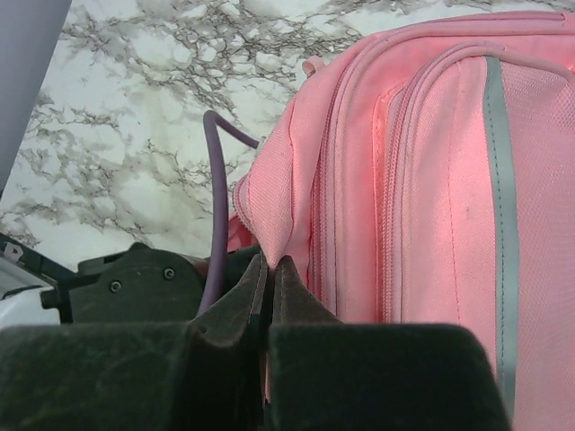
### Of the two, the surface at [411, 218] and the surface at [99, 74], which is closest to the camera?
The surface at [411, 218]

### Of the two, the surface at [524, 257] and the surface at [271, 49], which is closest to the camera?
The surface at [524, 257]

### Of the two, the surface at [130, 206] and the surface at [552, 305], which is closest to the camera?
The surface at [552, 305]

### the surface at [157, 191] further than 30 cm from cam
Yes

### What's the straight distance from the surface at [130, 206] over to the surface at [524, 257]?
47.4 cm

